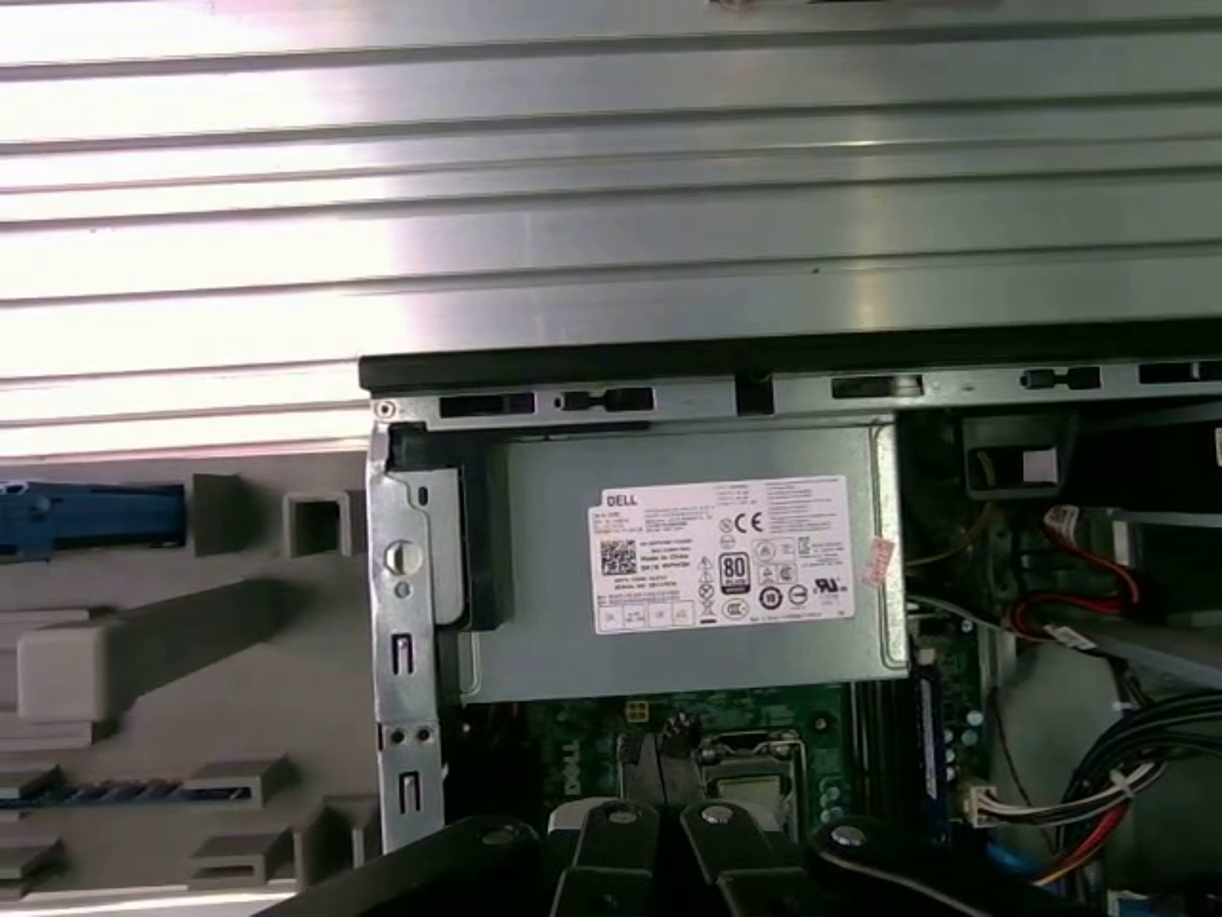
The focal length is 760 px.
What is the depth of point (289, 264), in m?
0.381
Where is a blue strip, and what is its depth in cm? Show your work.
Pixel: (86, 518)
Endpoints: (93, 486), (93, 547)
Size in the image = 547 − 486 = 61 px
Actual size ≈ 2.3 cm
Depth = focal length × actual size ÷ size in the image = 760 × 2.3 ÷ 61 = 28.7 cm
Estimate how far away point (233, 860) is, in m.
0.343
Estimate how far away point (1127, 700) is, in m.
0.330
